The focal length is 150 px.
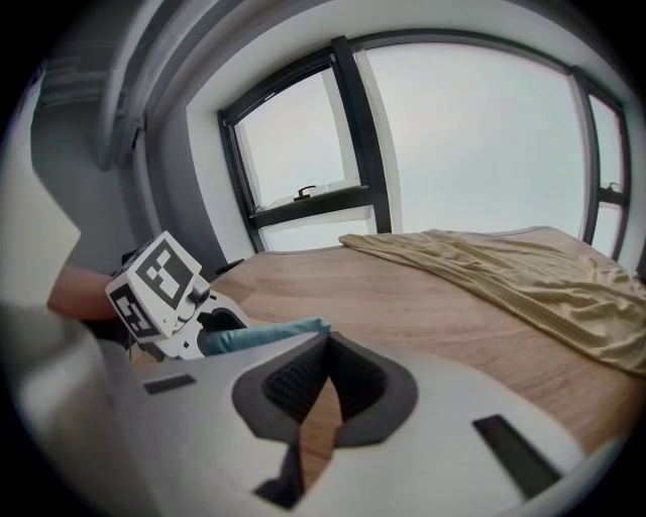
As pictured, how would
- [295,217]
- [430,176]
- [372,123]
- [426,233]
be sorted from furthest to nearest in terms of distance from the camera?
[295,217] > [430,176] > [372,123] > [426,233]

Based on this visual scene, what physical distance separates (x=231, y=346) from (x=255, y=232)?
1074 mm

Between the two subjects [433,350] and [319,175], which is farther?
[319,175]

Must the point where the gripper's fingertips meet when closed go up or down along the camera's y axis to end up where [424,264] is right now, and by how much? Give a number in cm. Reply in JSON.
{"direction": "up", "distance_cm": 3.5}

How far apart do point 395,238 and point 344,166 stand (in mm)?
552

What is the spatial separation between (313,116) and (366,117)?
1.115ft

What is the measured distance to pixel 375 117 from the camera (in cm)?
56.3

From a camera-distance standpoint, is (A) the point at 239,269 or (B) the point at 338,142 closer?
(A) the point at 239,269

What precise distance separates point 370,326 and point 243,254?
3.452 ft

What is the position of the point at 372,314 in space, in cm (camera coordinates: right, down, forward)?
(7.5, 9.6, 23.5)

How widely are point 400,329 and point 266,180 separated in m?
1.131

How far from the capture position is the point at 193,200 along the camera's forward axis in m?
0.714

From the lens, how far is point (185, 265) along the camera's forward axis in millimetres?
133

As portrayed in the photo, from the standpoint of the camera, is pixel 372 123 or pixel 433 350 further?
pixel 372 123

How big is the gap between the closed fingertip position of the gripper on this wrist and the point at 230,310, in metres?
0.169

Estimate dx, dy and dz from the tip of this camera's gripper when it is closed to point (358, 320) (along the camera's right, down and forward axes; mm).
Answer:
(58, 50, 123)

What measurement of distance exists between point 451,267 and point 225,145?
1.385 meters

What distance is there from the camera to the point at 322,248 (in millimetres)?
588

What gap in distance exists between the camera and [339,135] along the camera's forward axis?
70.6 cm

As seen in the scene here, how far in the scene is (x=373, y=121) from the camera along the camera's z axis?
549 millimetres

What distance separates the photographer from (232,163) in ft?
2.912

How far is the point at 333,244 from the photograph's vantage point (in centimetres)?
98.0

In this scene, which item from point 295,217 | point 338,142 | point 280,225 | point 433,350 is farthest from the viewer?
point 280,225

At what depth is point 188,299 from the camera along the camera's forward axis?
134 mm

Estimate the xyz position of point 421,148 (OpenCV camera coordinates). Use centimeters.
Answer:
(47.5, -53.8, 60.1)

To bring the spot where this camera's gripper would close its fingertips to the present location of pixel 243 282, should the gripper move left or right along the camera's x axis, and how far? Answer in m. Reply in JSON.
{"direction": "left", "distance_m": 0.273}

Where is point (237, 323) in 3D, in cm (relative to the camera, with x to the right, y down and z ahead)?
(-13.5, 10.3, 20.2)
